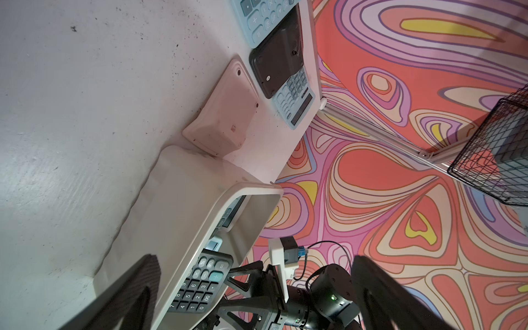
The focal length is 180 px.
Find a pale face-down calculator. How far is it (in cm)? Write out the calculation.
Position in the image: (225, 113)
Endpoints: (204, 150), (252, 80)
Apparent size = sqrt((252 - 204)^2 + (150 - 80)^2) = 85 px
Physical size ≈ 14.7 cm
Distance from the camera = focal length * physical size / apparent size = 180 * 14.7 / 85 = 31.1 cm
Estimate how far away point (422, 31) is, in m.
0.34
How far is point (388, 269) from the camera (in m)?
0.66
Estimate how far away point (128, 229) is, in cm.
26.8
